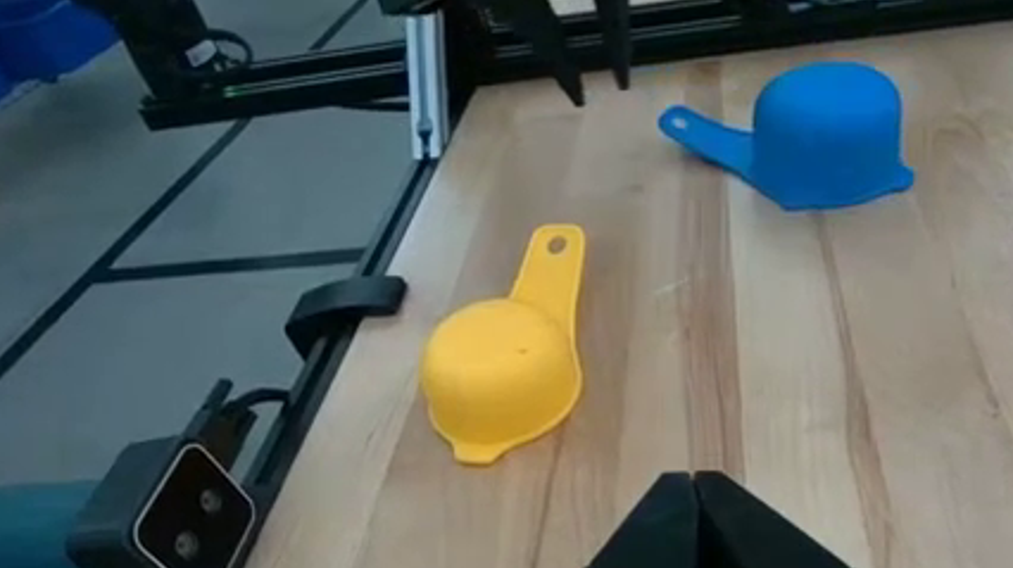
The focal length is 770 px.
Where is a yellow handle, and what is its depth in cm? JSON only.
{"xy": [548, 281], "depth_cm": 36.1}
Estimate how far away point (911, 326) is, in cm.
31.2
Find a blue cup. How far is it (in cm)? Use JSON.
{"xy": [816, 150], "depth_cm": 36.3}
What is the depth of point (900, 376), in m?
0.293
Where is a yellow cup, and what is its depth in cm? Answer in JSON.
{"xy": [500, 376], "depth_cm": 28.9}
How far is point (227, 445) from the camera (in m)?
0.284
